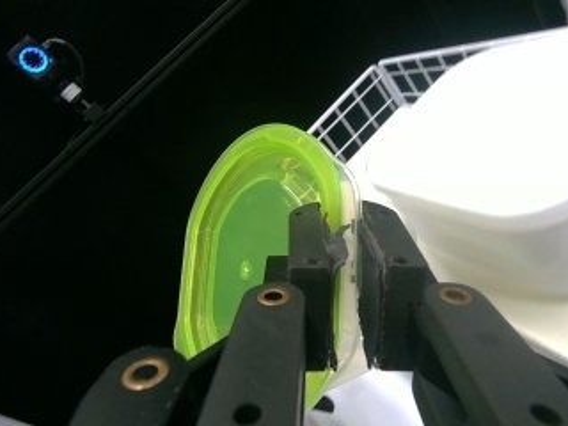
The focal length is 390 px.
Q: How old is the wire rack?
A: Can't tell from the photo.
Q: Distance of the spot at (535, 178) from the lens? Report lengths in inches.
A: 5.5 inches
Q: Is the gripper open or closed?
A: The gripper is closed on the rim of a container.
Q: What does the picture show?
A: A black gripper holds a translucent yellow-green container by its edge, next to a white object and a white wire rack against a dark background.
